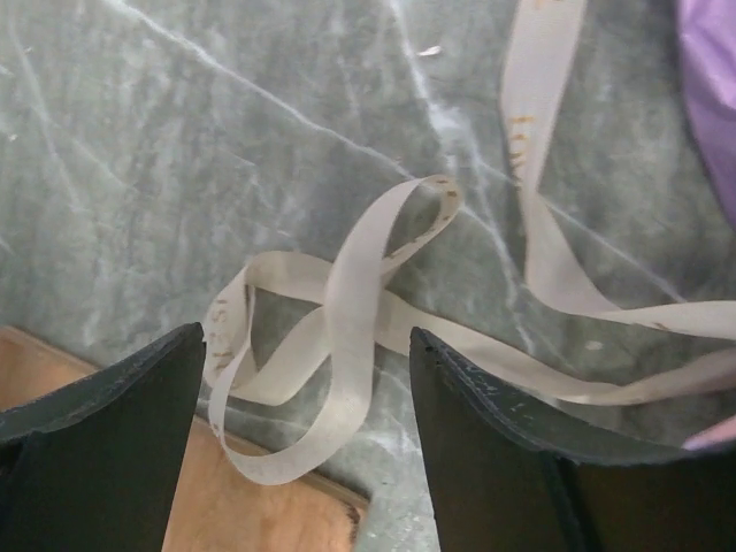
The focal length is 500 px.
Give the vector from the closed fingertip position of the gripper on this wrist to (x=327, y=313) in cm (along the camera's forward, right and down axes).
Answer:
(6.0, 0.2, -0.3)

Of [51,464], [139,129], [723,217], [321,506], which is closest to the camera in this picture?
[51,464]

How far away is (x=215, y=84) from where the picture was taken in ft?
0.778

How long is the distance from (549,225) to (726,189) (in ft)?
0.189

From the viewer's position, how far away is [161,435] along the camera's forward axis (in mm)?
107

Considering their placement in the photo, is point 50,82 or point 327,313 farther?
point 50,82

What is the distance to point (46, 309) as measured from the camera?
26.0 centimetres

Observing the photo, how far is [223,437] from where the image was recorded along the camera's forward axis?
228mm

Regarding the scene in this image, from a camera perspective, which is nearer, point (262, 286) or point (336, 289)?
point (336, 289)

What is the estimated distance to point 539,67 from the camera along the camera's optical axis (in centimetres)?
20.7

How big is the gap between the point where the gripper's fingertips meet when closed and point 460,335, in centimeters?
8.8

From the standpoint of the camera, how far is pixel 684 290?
198 millimetres

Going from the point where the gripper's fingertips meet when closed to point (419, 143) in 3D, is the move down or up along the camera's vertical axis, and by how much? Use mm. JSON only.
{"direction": "up", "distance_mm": 76}

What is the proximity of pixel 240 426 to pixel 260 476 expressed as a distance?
3.1 centimetres

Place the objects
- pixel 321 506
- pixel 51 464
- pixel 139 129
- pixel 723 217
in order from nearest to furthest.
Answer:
pixel 51 464
pixel 723 217
pixel 321 506
pixel 139 129

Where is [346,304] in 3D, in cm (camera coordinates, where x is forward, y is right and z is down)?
(20.7, -0.9, 1.2)

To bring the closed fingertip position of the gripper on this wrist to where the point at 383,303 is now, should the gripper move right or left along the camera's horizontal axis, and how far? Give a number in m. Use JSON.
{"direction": "right", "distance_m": 0.025}

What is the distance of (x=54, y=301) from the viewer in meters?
0.259

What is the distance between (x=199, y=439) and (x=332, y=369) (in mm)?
78

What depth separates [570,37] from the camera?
0.205m

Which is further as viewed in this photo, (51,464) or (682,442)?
(682,442)

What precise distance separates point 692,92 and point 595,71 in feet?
0.134

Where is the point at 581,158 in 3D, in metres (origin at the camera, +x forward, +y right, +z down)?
(0.205, 0.084, -0.047)

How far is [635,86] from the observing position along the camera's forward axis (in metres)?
0.200

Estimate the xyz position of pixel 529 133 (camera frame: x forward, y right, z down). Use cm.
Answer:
(20.8, 6.5, -5.8)

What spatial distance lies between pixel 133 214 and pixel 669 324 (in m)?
0.237

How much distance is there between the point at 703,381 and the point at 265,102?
0.214 metres
